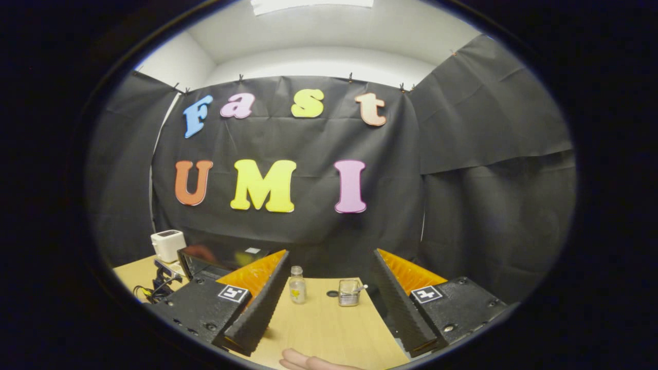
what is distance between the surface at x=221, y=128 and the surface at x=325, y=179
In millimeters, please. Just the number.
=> 742
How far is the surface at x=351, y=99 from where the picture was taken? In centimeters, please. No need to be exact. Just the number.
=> 93
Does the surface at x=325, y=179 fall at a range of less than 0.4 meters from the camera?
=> no
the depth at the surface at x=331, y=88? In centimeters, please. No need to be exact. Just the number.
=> 92
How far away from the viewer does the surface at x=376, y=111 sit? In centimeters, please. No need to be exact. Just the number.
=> 92
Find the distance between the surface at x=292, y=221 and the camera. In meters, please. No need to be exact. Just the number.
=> 0.82
